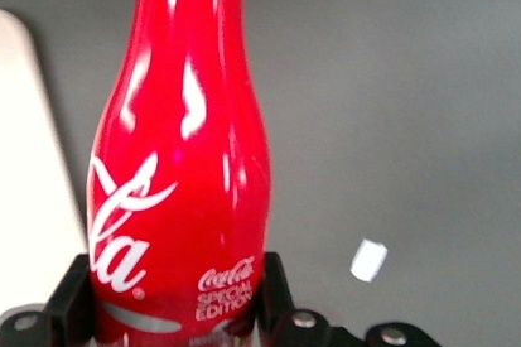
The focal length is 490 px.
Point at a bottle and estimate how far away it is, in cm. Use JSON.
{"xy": [179, 172], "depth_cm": 10.8}
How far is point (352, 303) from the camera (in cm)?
37.4
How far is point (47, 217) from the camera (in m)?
0.387
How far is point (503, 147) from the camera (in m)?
0.359
